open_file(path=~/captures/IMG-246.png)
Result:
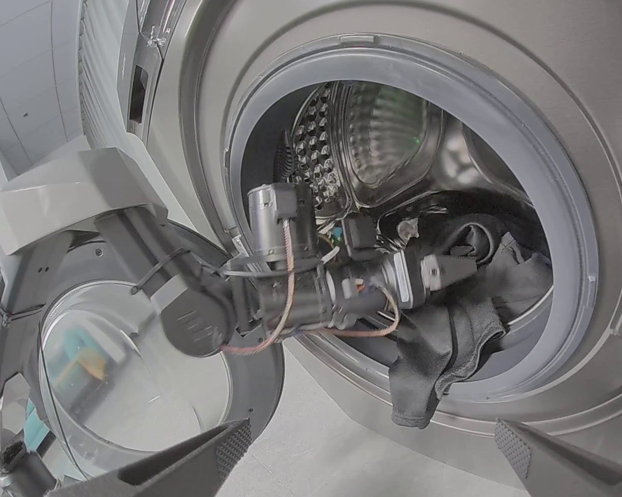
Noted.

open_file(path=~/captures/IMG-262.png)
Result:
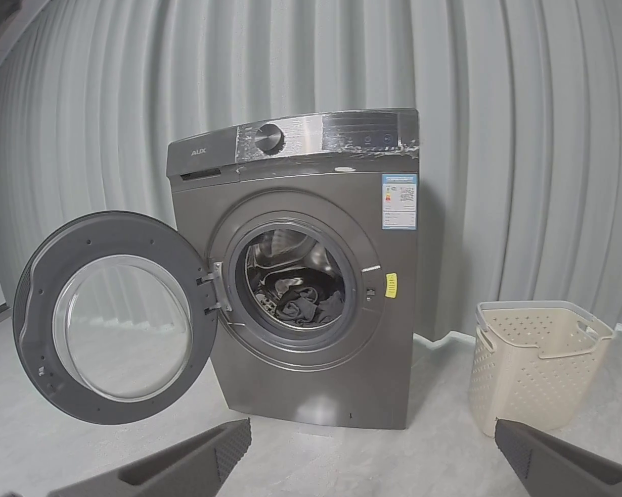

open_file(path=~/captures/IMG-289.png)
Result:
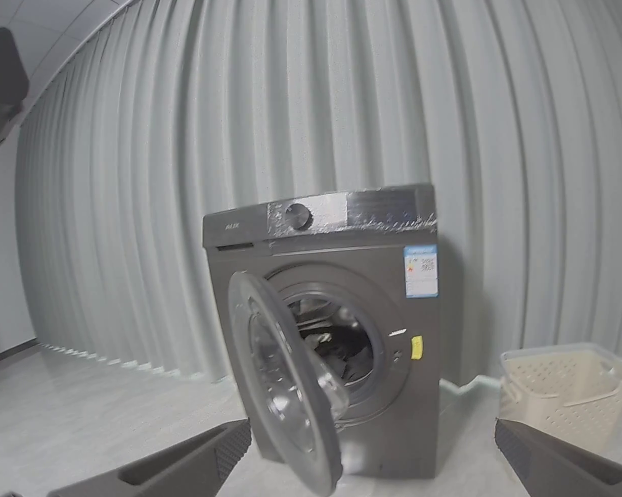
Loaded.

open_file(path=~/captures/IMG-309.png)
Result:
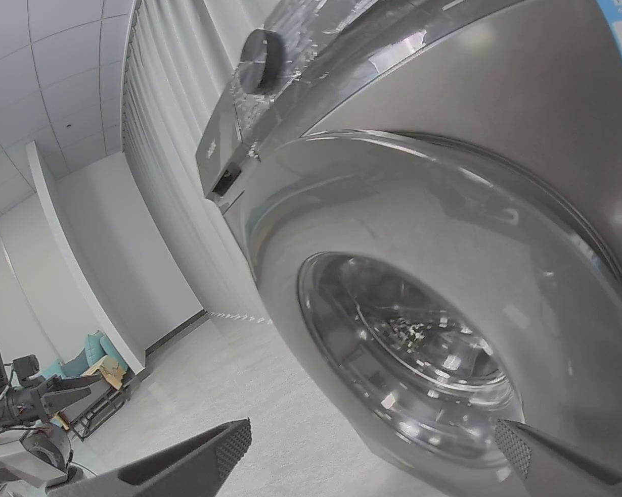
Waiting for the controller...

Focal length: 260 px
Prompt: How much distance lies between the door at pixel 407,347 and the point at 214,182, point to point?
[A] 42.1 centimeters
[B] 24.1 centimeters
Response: A

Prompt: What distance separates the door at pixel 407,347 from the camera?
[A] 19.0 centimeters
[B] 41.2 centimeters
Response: B

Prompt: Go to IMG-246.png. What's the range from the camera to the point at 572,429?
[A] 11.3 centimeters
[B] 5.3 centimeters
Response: A

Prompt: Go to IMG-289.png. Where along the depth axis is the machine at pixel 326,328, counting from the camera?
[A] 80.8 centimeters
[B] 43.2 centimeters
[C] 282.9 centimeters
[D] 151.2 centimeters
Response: A

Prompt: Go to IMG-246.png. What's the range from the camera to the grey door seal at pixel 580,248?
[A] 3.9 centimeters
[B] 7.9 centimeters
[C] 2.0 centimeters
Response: B

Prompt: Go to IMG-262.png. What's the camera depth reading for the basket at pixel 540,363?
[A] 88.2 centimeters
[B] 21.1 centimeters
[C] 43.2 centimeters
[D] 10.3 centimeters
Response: C

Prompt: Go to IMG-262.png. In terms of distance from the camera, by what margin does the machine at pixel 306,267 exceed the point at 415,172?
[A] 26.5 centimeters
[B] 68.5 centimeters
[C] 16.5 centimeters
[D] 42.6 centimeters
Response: D

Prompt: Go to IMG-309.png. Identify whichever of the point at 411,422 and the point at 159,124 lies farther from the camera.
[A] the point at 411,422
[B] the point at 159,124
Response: B

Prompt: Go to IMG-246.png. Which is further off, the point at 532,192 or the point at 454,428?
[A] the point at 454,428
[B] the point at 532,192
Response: A

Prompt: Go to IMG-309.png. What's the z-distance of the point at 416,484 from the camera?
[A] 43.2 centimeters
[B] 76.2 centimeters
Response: A

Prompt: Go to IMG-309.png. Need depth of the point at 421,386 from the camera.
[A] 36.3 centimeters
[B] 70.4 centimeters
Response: A

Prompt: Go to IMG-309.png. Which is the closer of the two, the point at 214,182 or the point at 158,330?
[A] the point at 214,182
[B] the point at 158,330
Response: A

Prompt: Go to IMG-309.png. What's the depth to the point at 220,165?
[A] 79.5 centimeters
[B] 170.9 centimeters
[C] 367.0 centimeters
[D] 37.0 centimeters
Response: D

